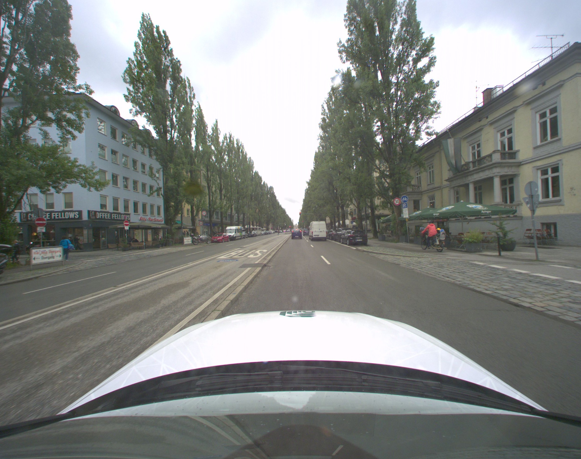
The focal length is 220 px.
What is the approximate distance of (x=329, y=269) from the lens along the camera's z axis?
810 cm

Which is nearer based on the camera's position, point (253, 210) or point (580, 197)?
point (580, 197)

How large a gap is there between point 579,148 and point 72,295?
77.8 feet

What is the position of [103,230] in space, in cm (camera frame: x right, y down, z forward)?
(-2261, 27, 2576)

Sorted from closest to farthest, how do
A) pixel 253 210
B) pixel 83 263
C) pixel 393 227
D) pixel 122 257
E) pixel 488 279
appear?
pixel 488 279
pixel 83 263
pixel 122 257
pixel 393 227
pixel 253 210

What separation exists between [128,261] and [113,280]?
291 inches

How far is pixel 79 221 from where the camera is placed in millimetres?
23116

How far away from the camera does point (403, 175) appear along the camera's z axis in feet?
63.3

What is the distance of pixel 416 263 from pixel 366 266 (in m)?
2.16

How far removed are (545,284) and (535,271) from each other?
4.83 ft

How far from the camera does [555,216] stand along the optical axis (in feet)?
44.1

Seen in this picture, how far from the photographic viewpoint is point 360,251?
1407 centimetres

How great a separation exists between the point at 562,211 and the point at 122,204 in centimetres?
4116

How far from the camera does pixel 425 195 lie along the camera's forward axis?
2717 centimetres

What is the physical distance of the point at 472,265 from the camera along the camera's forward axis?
25.3 feet

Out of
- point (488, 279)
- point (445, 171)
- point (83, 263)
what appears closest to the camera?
point (488, 279)

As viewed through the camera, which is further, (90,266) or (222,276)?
(90,266)

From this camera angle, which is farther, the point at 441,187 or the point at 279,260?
the point at 441,187

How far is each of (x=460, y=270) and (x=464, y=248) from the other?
7.70m

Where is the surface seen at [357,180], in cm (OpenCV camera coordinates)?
(677, -502, 2345)

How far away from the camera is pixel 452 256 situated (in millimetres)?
9755

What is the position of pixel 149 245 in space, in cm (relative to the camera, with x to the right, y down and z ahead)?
(-1577, 181, 2360)

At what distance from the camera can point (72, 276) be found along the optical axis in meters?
9.03
